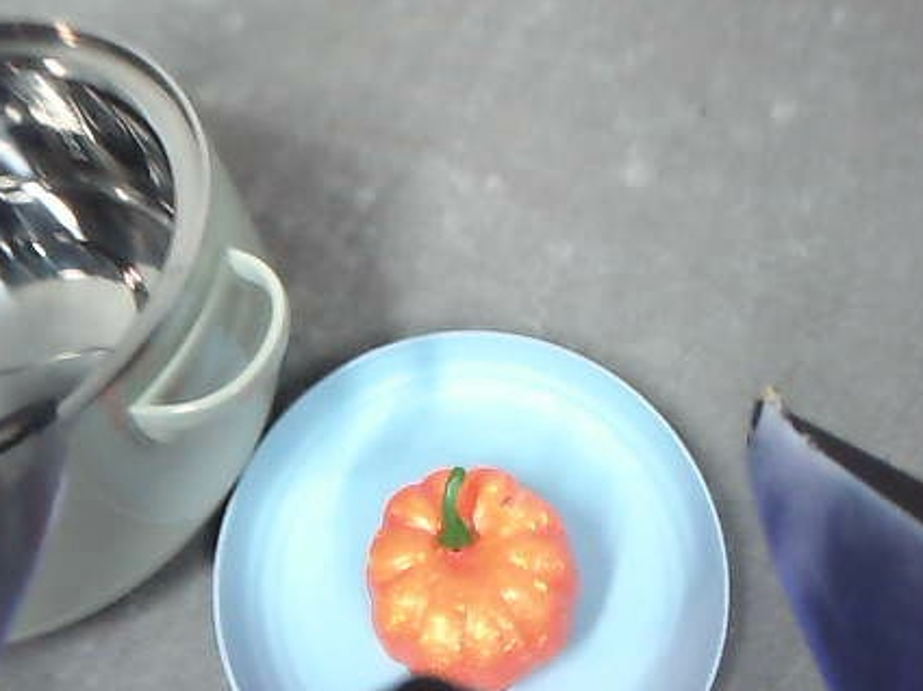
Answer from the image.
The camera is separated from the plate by 414 millimeters.
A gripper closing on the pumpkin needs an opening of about 74 millimeters.
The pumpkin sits 345 millimeters from the camera.
